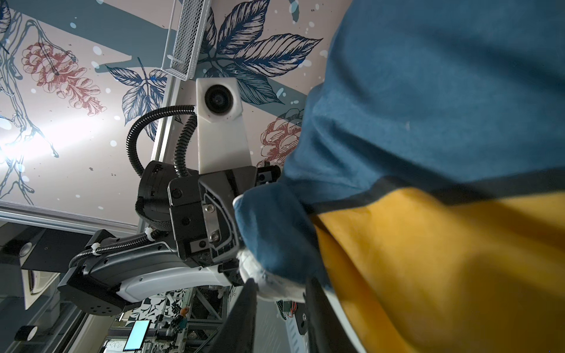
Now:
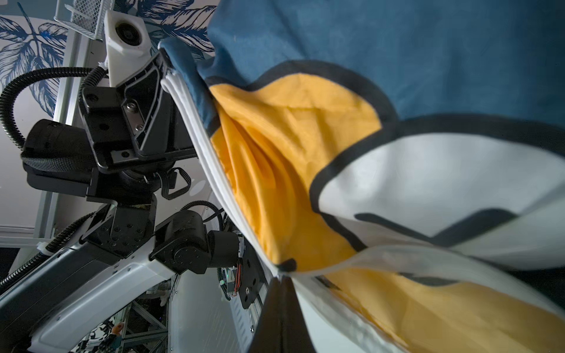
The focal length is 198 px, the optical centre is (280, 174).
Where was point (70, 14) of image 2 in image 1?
[170, 61]
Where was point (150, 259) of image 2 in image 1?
[219, 271]
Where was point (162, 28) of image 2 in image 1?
[234, 61]
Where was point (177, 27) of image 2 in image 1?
[246, 58]
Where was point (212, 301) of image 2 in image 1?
[268, 315]
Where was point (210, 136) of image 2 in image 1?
moved
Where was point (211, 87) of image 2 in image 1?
moved
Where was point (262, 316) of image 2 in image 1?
on the gripper
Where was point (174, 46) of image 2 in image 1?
moved
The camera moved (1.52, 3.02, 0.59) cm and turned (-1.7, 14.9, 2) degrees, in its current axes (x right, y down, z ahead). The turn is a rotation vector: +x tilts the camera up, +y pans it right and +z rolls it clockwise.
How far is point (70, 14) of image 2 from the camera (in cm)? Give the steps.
Same point in image 1: (170, 61)
Lens distortion: small, but non-square pixels can throw off triangulation
Depth by eye ≈ 36.0 cm
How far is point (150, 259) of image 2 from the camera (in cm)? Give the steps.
Same point in image 1: (219, 271)
Lens distortion: small, but non-square pixels can throw off triangulation
Depth by eye ≈ 29.4 cm
